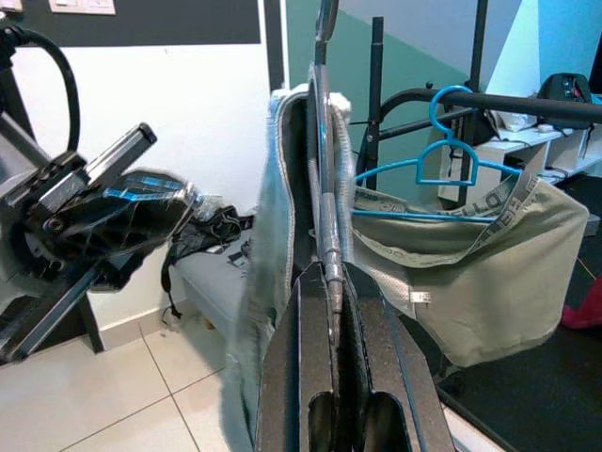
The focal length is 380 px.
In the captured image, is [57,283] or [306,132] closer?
[306,132]

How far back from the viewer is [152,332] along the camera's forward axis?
1.480 m

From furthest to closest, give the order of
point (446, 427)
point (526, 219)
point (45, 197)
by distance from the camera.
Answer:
point (526, 219) → point (45, 197) → point (446, 427)

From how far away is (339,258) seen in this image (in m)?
0.100

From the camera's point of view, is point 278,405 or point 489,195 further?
point 489,195

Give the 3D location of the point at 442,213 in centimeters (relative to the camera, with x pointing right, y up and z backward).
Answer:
(19.5, 1.1, -51.9)

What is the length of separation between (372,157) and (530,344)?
332mm

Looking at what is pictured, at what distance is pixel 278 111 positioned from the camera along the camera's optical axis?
0.122 metres

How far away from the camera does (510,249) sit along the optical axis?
47.8 centimetres

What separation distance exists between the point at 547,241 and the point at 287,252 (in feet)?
1.516

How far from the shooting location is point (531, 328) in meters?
0.468

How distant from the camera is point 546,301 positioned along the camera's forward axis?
0.469m

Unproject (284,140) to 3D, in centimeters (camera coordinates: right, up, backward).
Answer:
(-0.5, 2.6, -12.4)

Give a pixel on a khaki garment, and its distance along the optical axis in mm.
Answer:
[469, 235], 494 mm

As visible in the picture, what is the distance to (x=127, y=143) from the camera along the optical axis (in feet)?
0.663

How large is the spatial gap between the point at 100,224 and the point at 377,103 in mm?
501

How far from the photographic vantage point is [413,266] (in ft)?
1.699

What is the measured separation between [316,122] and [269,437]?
0.089 m
